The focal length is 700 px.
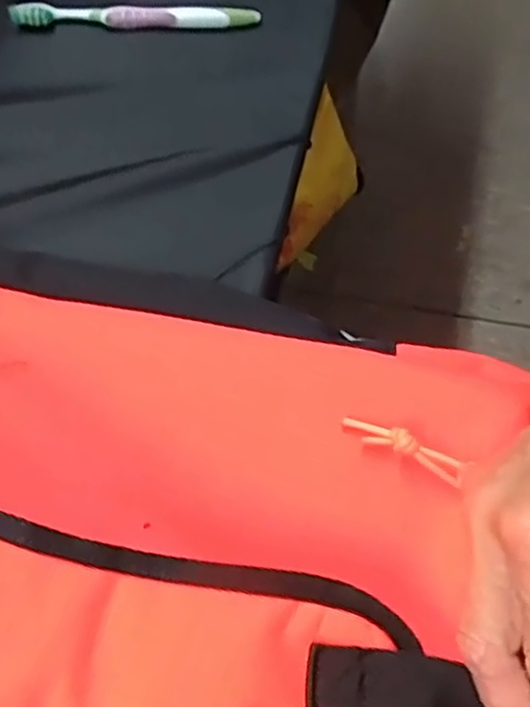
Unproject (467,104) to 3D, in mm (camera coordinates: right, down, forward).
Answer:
(417, -513, 1469)

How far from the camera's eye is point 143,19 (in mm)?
526

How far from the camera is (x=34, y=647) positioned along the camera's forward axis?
246 millimetres

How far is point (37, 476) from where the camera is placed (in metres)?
0.34

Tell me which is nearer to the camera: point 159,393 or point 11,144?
point 159,393

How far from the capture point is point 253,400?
0.34 meters

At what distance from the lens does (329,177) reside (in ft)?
2.55

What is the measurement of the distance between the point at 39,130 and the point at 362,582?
391 millimetres

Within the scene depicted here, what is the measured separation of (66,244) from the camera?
450mm

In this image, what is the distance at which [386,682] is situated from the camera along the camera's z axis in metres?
0.26

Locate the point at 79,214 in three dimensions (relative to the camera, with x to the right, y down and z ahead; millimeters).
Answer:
(-120, -90, 452)

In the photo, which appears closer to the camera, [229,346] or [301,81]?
[229,346]

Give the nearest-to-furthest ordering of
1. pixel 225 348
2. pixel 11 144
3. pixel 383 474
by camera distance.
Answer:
pixel 383 474, pixel 225 348, pixel 11 144

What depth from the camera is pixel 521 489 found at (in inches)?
9.29

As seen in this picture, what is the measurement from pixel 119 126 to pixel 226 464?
0.30 meters

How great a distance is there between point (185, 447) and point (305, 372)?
6.9 cm

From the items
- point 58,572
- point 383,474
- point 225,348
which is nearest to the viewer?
point 58,572

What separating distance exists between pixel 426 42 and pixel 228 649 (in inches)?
57.65

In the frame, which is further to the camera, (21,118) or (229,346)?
(21,118)

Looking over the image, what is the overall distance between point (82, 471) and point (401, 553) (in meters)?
0.15

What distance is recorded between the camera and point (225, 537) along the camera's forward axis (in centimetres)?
32.6

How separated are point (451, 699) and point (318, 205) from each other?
615 mm

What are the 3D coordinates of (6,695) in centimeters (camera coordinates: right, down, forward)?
(-9.0, 11.9, 24.0)
